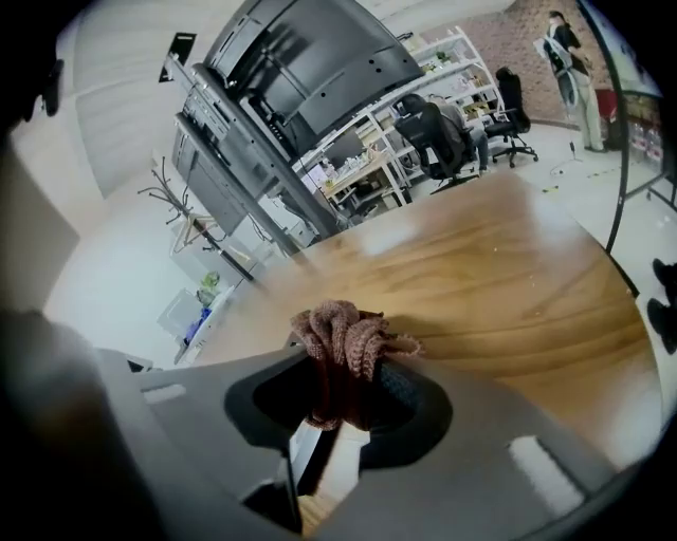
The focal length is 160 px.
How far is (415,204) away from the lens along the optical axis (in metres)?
0.305

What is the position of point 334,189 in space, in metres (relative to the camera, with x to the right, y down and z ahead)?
(-0.072, -1.071, 2.018)

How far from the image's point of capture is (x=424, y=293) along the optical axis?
0.155 metres

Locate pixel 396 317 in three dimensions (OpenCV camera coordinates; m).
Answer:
(0.058, 0.050, 0.156)

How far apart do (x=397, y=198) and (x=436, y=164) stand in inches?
29.67

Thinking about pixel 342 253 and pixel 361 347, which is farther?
pixel 342 253

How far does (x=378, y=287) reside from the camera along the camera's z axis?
0.665ft

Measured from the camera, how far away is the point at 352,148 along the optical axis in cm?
208.4

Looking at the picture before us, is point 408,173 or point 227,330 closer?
point 227,330

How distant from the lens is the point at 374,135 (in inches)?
82.03

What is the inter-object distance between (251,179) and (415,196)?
2245mm

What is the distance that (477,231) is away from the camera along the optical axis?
159 millimetres

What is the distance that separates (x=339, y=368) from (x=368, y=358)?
2.0 centimetres

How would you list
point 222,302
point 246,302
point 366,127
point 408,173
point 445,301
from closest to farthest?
1. point 445,301
2. point 246,302
3. point 222,302
4. point 366,127
5. point 408,173

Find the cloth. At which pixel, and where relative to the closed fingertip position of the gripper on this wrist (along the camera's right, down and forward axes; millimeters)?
[344,343], offset (9, -10, -20)

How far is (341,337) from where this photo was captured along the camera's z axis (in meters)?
0.086

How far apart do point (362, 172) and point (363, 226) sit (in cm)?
176.1

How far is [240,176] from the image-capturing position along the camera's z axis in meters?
0.538
